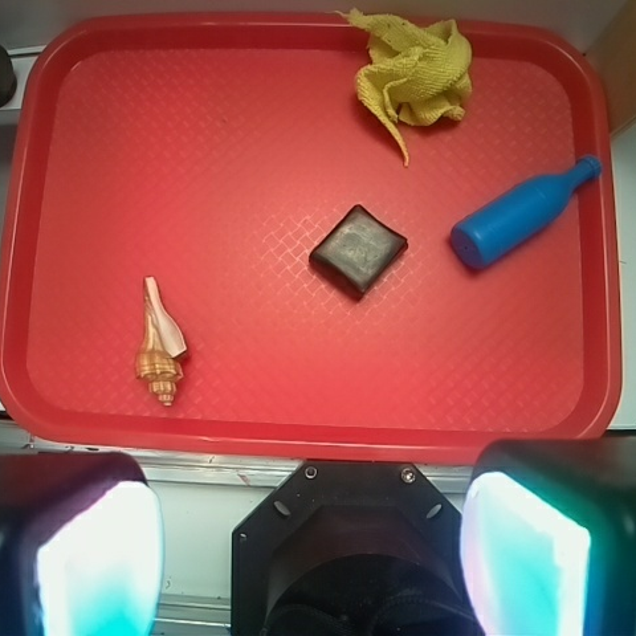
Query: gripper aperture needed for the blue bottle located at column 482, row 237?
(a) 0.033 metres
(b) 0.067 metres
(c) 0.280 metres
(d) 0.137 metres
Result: (a) 0.033 metres
